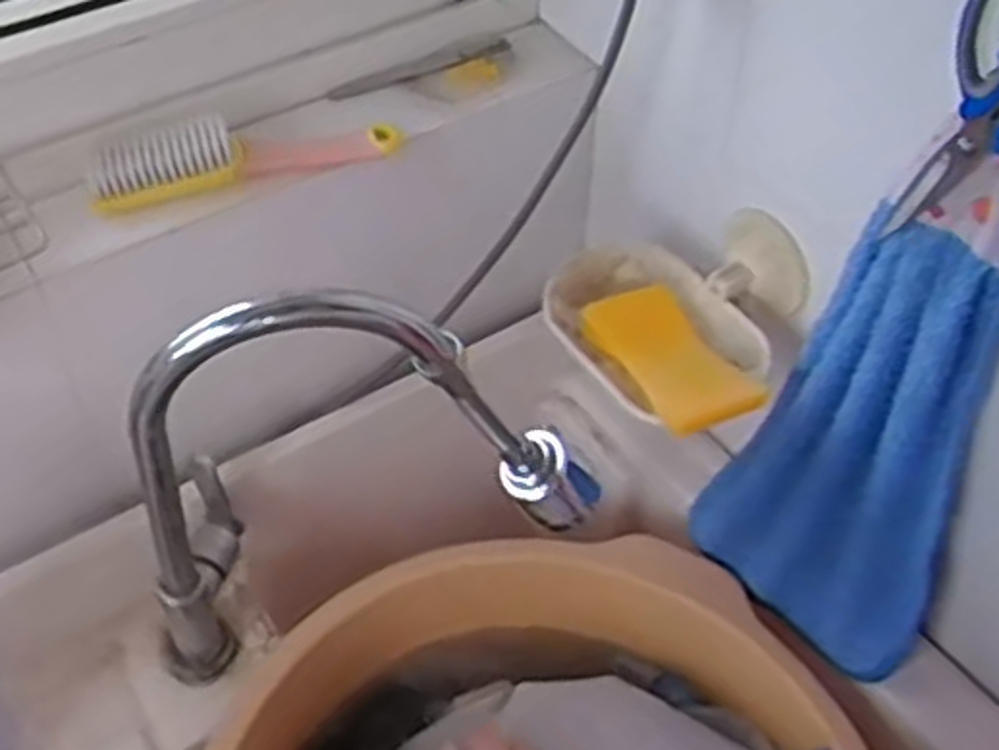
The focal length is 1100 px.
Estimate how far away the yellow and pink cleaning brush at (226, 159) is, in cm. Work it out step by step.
Edge pixels: (90, 193), (392, 125)
Real size across the view ≈ 18.3 cm
Apparent size = √((392 - 90)² + (193 - 125)²) = 310 px
Depth = focal length · real size / apparent size = 1100 · 18.3 / 310 = 64.9 cm
